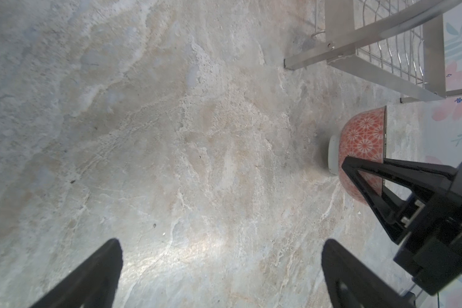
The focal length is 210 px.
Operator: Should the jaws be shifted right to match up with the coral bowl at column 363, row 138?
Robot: Yes
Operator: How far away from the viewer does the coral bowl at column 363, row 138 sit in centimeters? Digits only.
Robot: 22.1
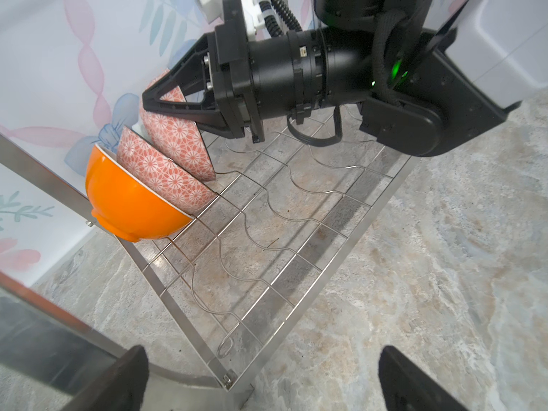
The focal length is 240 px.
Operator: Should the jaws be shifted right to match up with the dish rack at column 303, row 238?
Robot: Yes
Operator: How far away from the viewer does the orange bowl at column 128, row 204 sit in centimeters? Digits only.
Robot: 22.0
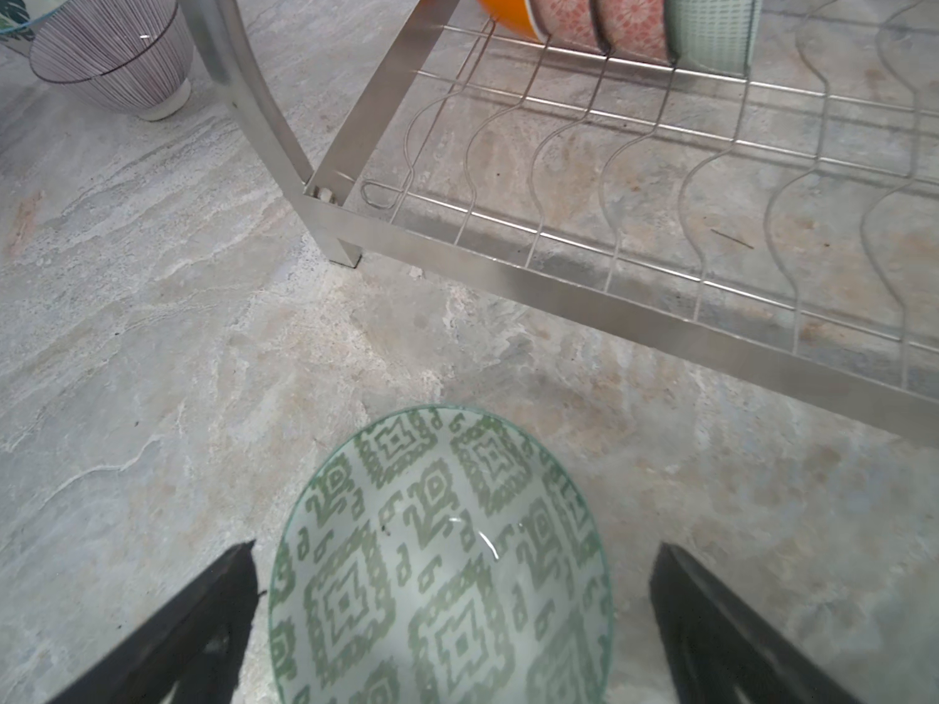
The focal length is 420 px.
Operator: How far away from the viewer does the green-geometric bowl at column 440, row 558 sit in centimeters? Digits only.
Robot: 20.0
